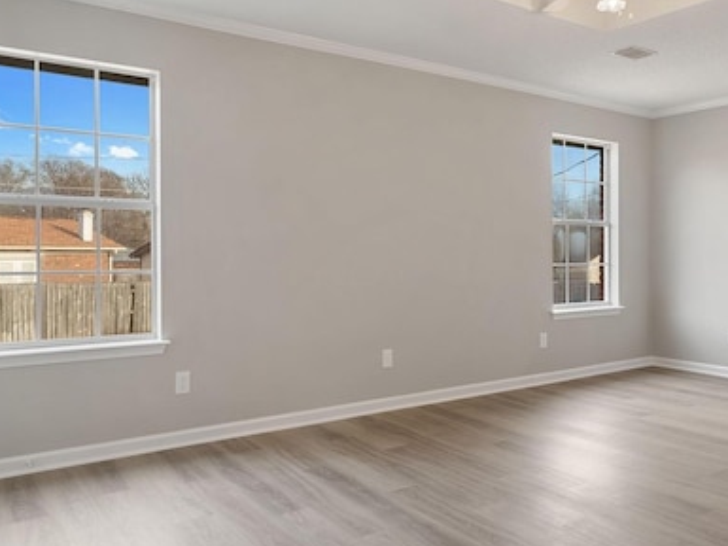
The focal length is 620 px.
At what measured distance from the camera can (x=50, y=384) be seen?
3.40 metres

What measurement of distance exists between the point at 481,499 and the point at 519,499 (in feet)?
0.58

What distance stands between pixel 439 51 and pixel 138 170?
2207 millimetres

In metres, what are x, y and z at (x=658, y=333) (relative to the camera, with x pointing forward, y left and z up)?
(6.24, -3.00, -0.61)

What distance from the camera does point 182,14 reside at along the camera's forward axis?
12.1ft

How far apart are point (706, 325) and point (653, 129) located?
2.04 m

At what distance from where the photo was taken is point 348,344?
173 inches

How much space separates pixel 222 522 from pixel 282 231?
74.9 inches

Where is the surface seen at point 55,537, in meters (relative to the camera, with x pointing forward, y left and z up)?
(2.62, 1.24, -1.07)

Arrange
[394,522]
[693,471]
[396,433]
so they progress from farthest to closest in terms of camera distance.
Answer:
[396,433]
[693,471]
[394,522]

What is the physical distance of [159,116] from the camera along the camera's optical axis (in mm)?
3685

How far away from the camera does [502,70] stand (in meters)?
4.83

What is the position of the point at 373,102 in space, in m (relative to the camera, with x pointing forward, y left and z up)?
(4.43, -0.07, 1.22)

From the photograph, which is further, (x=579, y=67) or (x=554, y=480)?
(x=579, y=67)

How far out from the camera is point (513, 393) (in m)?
5.05

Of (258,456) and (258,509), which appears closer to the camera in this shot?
(258,509)

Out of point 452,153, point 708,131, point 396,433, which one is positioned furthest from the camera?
point 708,131

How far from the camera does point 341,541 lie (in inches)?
100

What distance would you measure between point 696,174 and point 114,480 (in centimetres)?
554

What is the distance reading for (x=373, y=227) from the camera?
14.7ft

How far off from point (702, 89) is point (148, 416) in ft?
16.8

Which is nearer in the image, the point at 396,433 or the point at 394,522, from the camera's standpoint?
the point at 394,522

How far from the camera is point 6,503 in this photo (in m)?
2.97
